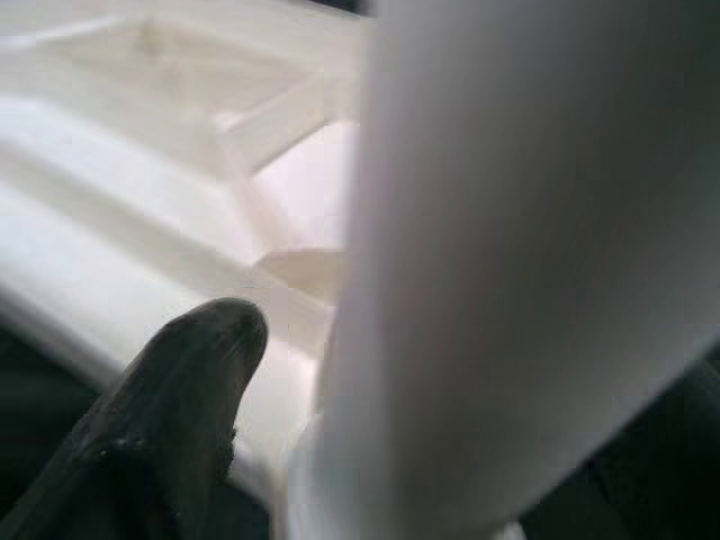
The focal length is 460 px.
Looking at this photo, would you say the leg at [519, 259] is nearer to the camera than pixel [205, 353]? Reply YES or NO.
YES.

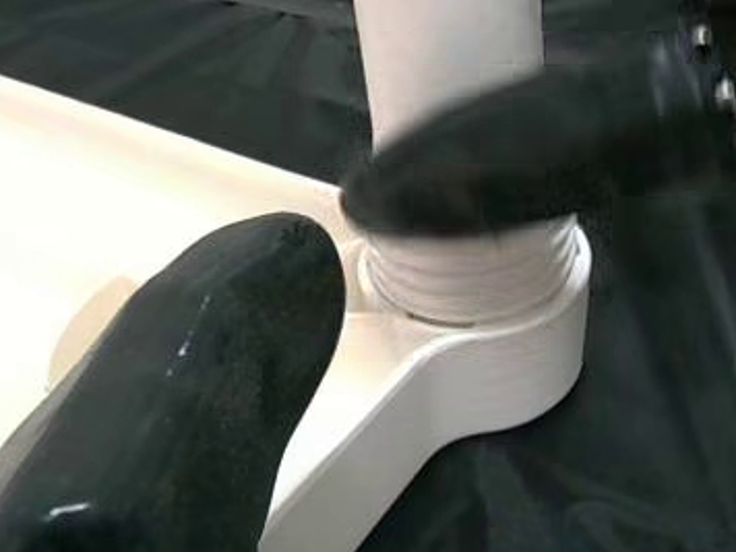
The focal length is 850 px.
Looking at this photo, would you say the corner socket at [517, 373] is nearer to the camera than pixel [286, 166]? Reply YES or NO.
YES.

